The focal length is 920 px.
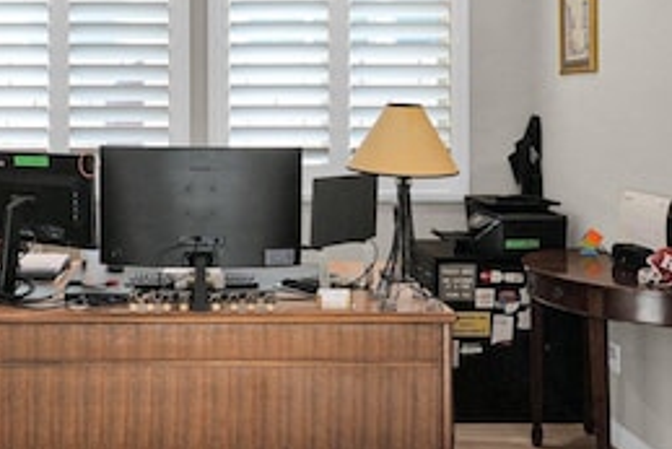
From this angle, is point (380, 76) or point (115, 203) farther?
point (380, 76)

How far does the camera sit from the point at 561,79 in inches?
181

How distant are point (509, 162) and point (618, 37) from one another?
107 centimetres

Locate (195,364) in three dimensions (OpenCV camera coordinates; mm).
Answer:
(-436, 424, 2862)

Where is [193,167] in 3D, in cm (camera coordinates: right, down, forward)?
(-45, -18, 288)

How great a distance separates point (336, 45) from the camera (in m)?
4.71

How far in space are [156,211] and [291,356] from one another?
0.61m

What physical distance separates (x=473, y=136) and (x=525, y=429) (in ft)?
4.78

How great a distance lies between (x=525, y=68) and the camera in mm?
4933

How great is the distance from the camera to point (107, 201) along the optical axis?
289 centimetres

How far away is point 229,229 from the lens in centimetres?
292

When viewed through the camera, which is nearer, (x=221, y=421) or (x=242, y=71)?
(x=221, y=421)

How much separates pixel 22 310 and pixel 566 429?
2.64m

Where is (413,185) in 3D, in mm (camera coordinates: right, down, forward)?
(381, -211, 4835)

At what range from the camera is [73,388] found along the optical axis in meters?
2.80

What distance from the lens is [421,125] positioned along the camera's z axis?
3.13 metres

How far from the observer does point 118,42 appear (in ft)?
15.0

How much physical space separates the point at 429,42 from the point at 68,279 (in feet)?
7.98

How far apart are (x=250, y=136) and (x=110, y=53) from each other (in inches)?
33.2

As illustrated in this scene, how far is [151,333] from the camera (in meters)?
2.83

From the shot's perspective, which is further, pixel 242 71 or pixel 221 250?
pixel 242 71
